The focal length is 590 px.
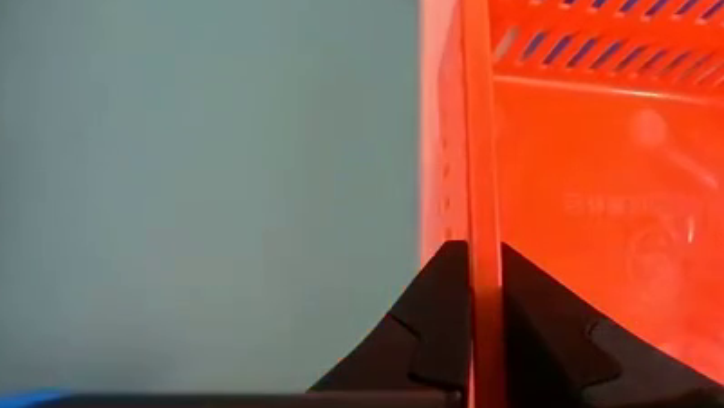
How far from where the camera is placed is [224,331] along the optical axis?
1.024 feet

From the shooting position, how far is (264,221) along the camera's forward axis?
0.325 meters

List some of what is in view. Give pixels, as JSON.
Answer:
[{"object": "red-orange mesh basket", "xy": [706, 177]}]

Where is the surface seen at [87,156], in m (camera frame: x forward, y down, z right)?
(0.324, -0.025, -0.142)

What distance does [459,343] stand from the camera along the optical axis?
69 millimetres

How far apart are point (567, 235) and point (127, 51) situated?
0.891 feet

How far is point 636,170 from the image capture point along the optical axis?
0.560ft

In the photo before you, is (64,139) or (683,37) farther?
(64,139)

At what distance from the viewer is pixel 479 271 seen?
0.088 m

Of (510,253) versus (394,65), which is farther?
(394,65)

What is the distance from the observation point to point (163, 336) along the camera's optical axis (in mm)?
309

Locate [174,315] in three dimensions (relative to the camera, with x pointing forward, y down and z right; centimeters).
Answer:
(31.2, 5.5, -9.3)

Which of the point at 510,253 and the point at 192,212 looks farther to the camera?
the point at 192,212

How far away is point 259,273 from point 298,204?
0.137ft

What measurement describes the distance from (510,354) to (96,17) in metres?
0.330

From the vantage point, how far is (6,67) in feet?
1.081

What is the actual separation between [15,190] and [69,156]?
30 mm

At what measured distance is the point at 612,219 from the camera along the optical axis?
0.167m
